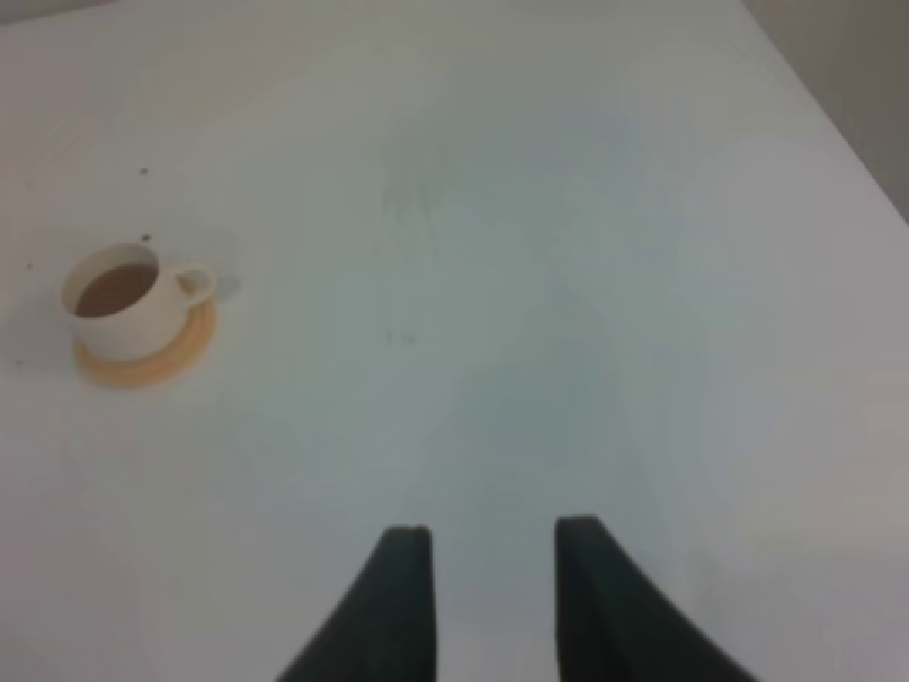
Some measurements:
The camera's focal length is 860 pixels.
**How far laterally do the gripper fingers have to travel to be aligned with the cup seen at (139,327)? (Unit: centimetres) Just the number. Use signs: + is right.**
-15.7

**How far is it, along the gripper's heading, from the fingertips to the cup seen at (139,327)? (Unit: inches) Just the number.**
12.8

